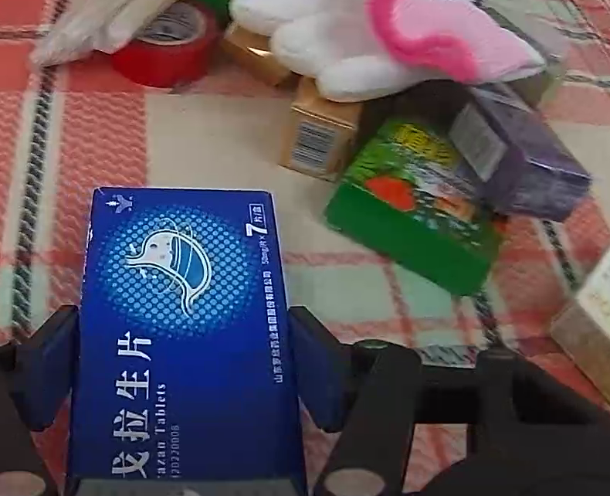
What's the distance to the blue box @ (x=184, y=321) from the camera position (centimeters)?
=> Its depth is about 13.9 centimeters.
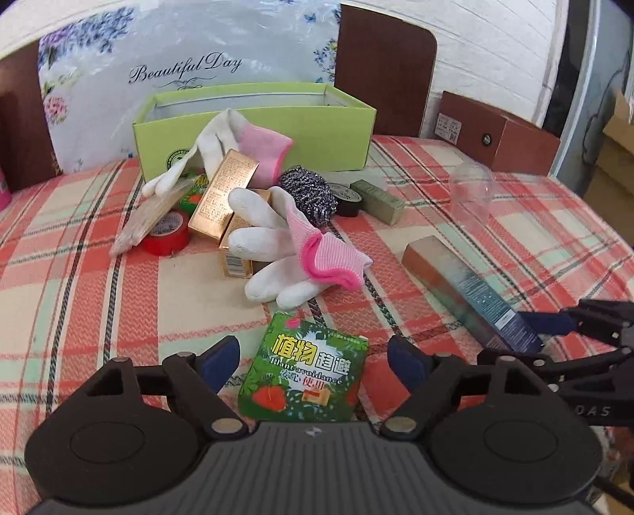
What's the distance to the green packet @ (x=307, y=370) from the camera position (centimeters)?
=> Its depth is about 15.3 centimeters.
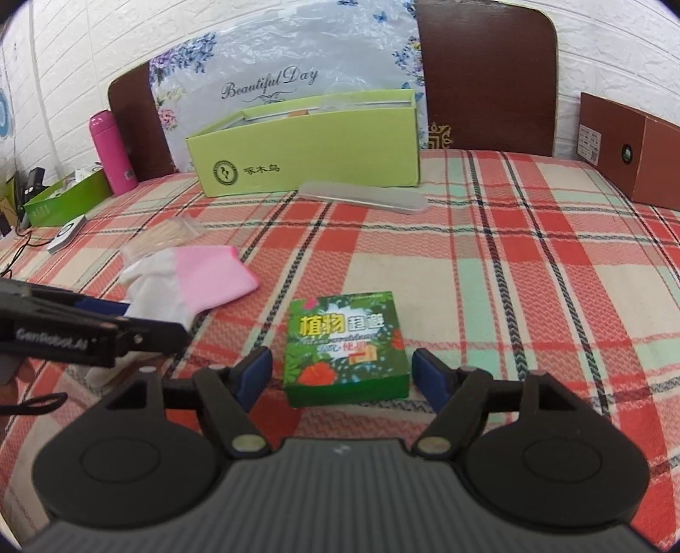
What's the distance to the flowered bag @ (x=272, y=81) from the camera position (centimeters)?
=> Its depth is about 42.3 centimeters.
